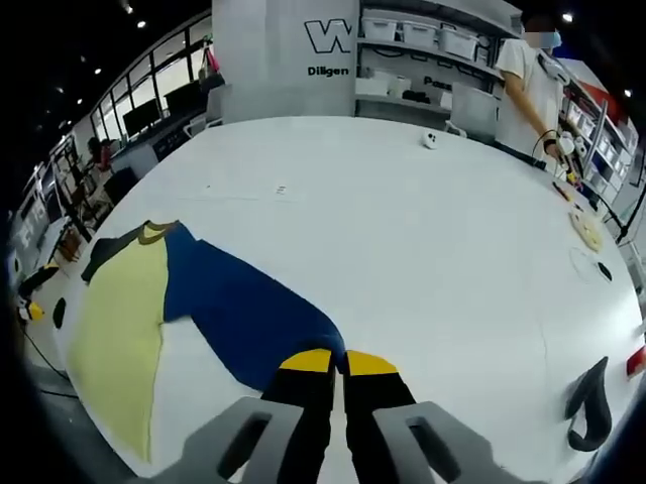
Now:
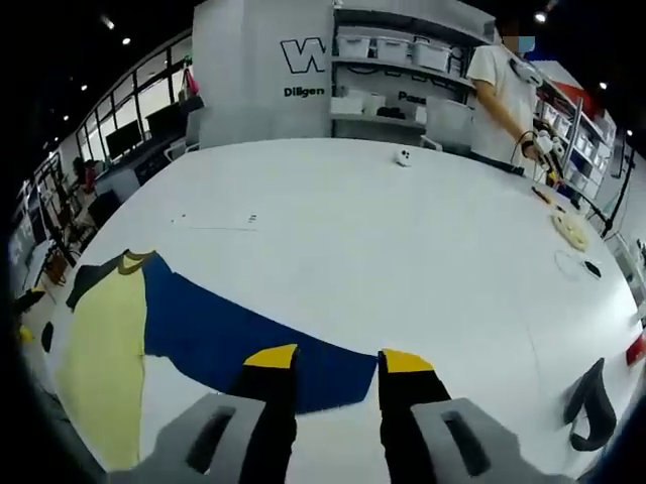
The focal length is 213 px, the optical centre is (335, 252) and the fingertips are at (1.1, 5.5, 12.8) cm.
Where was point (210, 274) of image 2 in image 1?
[236, 240]
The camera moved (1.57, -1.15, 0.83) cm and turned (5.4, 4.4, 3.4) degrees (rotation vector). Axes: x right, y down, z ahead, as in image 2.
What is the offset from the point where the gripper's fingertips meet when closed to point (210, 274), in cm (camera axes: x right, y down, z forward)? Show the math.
Same point in image 1: (236, 240)
Lens distortion: too large to triangulate
Estimated depth ~ 29.3 cm
Right of the camera ~ -19.8 cm
Down from the camera ~ 3.5 cm
From the fingertips = (right, down, depth) - fingertips = (-19.8, 3.5, 29.3) - (1.1, 5.5, 12.8) = (-20.9, -2.0, 16.5) cm
If I closed now, would that point be between the fingertips? no
